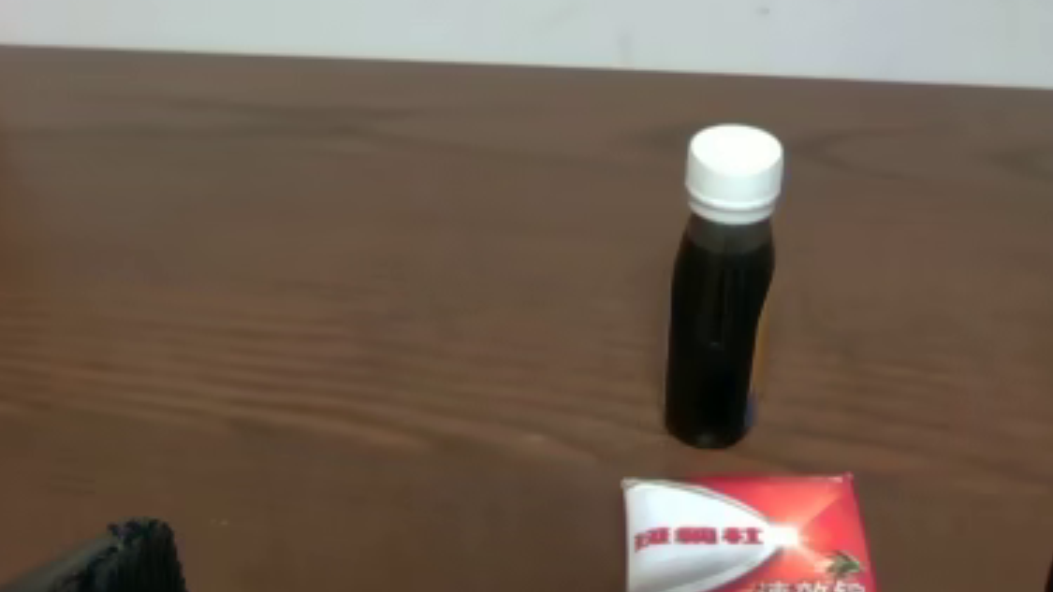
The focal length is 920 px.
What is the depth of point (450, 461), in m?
0.328
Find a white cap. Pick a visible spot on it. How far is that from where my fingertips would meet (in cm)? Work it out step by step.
Where the fingertips would meet: at (588, 560), depth ~ 9.5 cm
White cap: at (737, 152), depth ~ 28.1 cm
Ahead = object depth - fingertip depth = 28.1 - 9.5 = 18.6 cm
Right of the fingertips ~ 4.4 cm
Down from the fingertips ~ -6.0 cm
Distance = sqrt(ahead**2 + right**2 + down**2) = sqrt(18.6**2 + 4.4**2 + (-6.0)**2) = 20.0 cm
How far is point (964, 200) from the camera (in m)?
0.473
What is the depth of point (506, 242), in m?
0.445
